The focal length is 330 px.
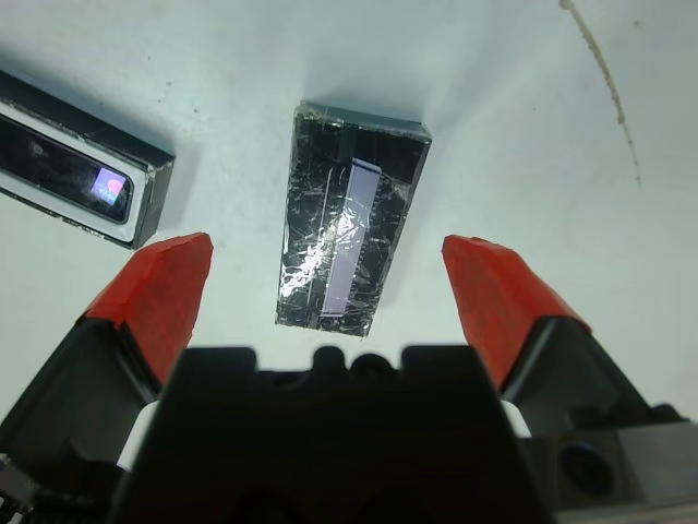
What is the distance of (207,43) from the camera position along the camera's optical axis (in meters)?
0.139

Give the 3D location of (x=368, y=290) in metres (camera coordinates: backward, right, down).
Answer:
(-0.176, 0.021, 0.009)

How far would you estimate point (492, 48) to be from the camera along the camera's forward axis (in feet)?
0.433

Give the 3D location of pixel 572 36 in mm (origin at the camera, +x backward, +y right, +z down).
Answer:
(-127, 97, -95)

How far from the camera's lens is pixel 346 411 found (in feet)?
0.162

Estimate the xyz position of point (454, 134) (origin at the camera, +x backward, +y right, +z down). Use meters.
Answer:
(-0.152, 0.058, -0.065)

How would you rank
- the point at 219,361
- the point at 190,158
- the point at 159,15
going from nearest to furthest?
the point at 219,361, the point at 159,15, the point at 190,158

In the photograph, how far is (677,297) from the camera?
0.629 ft

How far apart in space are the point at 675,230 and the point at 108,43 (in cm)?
29.3

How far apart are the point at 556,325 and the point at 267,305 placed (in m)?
0.176

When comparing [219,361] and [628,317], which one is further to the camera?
[628,317]

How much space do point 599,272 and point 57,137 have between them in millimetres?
287

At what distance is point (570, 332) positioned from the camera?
0.228 ft

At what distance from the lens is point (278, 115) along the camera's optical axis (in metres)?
0.153

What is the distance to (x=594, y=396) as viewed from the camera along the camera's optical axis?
0.205ft

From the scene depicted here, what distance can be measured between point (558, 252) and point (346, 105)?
14.0cm

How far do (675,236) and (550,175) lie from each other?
0.275ft

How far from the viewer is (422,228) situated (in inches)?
7.11

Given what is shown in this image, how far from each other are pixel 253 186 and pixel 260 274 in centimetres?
5.8

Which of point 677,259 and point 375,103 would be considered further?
point 677,259

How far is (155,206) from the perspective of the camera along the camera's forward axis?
173 mm

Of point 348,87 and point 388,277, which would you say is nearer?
point 348,87

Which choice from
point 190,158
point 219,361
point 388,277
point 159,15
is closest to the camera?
point 219,361
